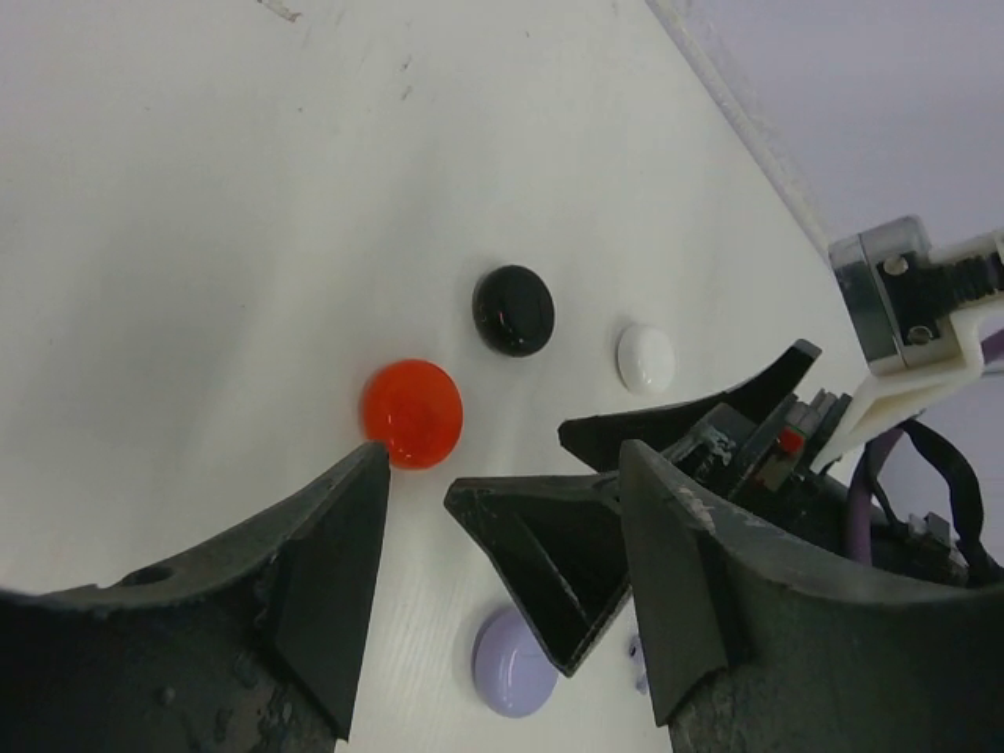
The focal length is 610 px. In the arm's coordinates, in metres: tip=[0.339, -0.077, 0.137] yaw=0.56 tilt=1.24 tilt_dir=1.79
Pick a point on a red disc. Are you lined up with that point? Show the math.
Red disc: at (413, 408)
Going straight down, the gripper lands at: (276, 477)
Offset right in the image ≈ 0.050 m
Offset up in the image ≈ 0.030 m
Image right, in the arm's axes = (cos(yaw), sin(yaw)) = (cos(0.56), sin(0.56)) = (0.847, 0.531)
Image up, in the arm's axes = (-sin(yaw), cos(yaw)) = (-0.531, 0.847)
Move = offset right · image right + offset up · image up = 0.050 · (0.847, 0.531) + 0.030 · (-0.531, 0.847) = (0.026, 0.052) m
New position = tip + move = (0.339, -0.077) + (0.026, 0.052) = (0.365, -0.025) m
Distance to move = √(0.026² + 0.052²) = 0.058 m
Lined up (within 0.02 m)? 0.058 ≥ 0.02, so no
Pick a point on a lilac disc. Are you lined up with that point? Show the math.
Lilac disc: at (513, 673)
Going straight down, the gripper lands at: (276, 477)
Offset right in the image ≈ 0.115 m
Offset up in the image ≈ -0.089 m
Image right, in the arm's axes = (cos(yaw), sin(yaw)) = (cos(0.56), sin(0.56)) = (0.847, 0.531)
Image up, in the arm's axes = (-sin(yaw), cos(yaw)) = (-0.531, 0.847)
Move = offset right · image right + offset up · image up = 0.115 · (0.847, 0.531) + (-0.089) · (-0.531, 0.847) = (0.145, -0.014) m
New position = tip + move = (0.339, -0.077) + (0.145, -0.014) = (0.484, -0.091) m
Distance to move = √(0.145² + (-0.014)²) = 0.146 m
Lined up (within 0.02 m)? 0.146 ≥ 0.02, so no
